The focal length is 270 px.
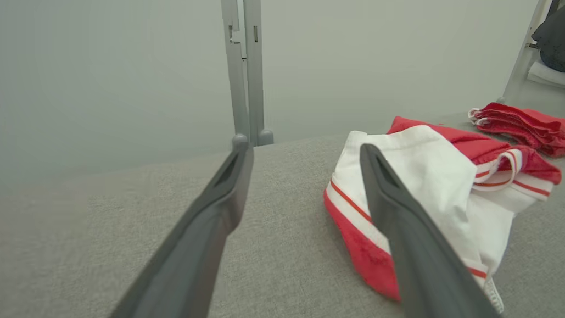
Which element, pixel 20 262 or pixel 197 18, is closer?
pixel 20 262

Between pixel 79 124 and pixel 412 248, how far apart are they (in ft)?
2.26

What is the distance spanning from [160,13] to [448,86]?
0.86m

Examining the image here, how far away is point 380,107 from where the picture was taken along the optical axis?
2.627 feet

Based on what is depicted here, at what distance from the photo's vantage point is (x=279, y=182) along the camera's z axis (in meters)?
0.32

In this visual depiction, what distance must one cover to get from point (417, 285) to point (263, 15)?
0.61m

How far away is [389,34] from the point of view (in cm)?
67.7

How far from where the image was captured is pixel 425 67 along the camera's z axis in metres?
0.77

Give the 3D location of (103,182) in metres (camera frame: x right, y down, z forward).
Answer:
(-0.214, 0.028, 0.331)

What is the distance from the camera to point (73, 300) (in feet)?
0.68

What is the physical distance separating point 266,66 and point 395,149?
0.47m

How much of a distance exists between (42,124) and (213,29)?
400 mm

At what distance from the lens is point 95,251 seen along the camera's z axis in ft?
0.80

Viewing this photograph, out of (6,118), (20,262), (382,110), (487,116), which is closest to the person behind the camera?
(20,262)

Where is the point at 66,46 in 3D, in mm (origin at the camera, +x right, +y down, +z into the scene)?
(-402, -208, 490)

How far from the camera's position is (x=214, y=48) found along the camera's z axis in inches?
22.49

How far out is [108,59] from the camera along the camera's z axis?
0.52m

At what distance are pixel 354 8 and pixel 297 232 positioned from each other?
58.4 cm

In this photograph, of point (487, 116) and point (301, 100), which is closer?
point (487, 116)

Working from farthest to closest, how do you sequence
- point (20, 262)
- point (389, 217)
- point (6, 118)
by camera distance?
point (6, 118), point (20, 262), point (389, 217)

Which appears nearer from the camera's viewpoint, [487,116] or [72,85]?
[487,116]

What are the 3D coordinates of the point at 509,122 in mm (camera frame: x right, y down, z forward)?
(366, -58, 400)

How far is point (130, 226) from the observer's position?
0.27 metres
